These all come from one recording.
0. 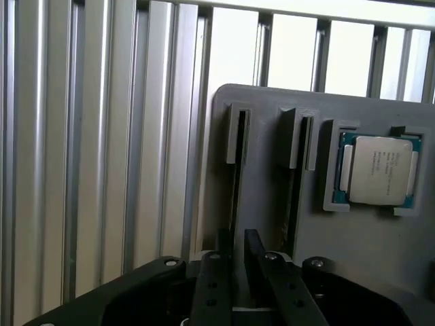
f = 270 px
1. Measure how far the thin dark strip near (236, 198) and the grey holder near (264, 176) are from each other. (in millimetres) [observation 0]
About 24 millimetres
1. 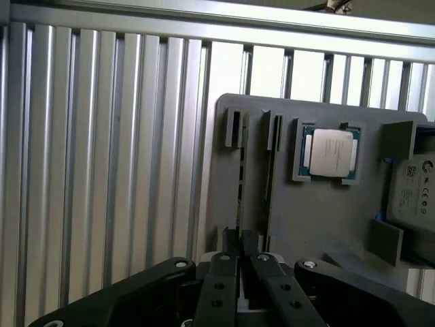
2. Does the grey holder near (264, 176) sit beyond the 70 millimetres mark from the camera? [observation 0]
Yes
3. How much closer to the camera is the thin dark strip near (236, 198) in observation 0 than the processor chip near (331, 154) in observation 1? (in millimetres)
71 millimetres
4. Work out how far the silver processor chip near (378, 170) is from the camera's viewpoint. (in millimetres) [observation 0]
About 165 millimetres
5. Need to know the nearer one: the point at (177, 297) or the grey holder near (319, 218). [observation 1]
The point at (177, 297)
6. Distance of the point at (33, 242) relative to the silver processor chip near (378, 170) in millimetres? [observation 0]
About 233 millimetres
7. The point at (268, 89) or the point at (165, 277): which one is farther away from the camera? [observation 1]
The point at (268, 89)
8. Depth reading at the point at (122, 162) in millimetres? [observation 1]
About 255 millimetres
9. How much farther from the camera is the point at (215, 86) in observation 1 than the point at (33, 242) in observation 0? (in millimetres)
72 millimetres
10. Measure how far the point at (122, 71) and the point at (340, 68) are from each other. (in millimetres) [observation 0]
About 147 millimetres
